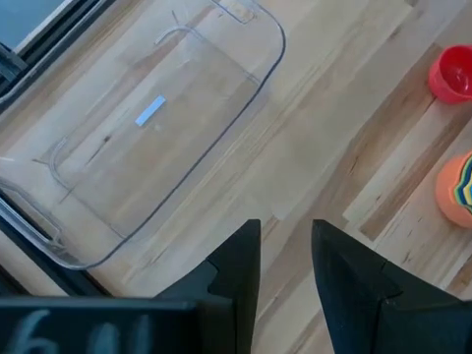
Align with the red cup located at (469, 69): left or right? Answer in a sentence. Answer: Measured against the claw, the red cup located at (469, 69) lies right.
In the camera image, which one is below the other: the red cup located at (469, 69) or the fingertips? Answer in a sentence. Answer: In the camera image, the fingertips are below the red cup located at (469, 69).
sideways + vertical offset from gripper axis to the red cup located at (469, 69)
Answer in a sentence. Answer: The in-plane displacement from the gripper axis to the red cup located at (469, 69) amounts to 22.2 centimetres to the right and 5.1 centimetres up.
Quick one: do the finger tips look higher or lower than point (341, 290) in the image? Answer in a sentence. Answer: The finger tips are higher in the image.
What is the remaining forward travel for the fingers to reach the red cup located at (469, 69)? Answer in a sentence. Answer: Along the gripper's pointing direction, the red cup located at (469, 69) lies ahead of the fingertips by 27.8 centimetres.
